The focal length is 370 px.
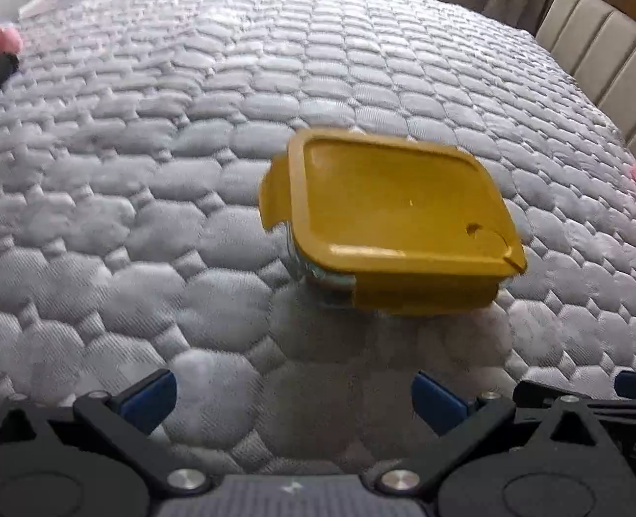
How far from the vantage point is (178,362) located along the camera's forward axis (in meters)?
0.243

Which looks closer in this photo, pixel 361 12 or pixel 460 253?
pixel 460 253

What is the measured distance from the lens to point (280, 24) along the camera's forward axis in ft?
2.096

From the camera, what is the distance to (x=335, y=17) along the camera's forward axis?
0.705m

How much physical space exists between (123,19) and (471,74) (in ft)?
2.589

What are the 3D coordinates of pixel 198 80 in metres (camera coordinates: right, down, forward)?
(-0.168, -0.263, 0.468)

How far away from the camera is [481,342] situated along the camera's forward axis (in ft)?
0.949

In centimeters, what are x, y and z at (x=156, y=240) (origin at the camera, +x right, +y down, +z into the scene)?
(-14.2, -1.8, 30.2)

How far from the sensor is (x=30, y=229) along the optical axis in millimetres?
285

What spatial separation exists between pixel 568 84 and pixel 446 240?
3.219 feet

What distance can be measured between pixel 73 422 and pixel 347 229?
20.4 centimetres

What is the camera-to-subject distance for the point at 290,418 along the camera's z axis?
235mm

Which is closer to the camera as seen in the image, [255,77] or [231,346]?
[231,346]

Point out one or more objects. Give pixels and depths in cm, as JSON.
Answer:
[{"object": "quilted mattress", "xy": [96, 251], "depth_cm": 28.6}, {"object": "quilted bed", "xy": [145, 231], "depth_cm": 30.5}, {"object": "yellow-lidded container", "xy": [391, 221], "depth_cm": 26.1}]

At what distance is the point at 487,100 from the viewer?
56.7 centimetres

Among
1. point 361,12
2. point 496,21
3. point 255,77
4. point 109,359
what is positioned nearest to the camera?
point 109,359

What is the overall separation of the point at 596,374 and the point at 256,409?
341 mm

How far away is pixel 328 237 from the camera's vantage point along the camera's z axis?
23.9cm
